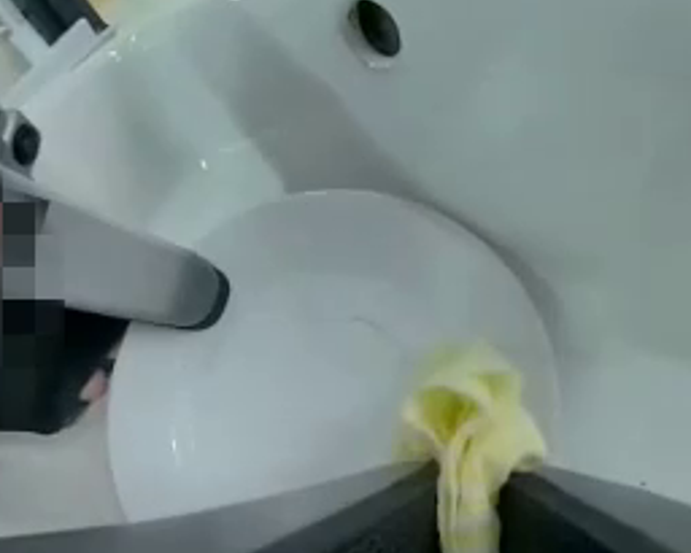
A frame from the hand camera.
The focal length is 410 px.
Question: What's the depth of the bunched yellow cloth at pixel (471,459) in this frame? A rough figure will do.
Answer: 88 mm.

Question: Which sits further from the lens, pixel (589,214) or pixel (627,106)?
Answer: Pixel (589,214).

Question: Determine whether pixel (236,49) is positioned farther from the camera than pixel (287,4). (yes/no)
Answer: Yes.

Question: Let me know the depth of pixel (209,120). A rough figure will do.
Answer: 232 mm.

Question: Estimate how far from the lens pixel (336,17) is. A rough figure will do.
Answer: 121 mm.

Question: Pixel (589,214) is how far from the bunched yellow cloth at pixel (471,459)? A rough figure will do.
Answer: 75 mm.

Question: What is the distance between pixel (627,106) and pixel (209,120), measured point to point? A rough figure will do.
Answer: 219 mm.

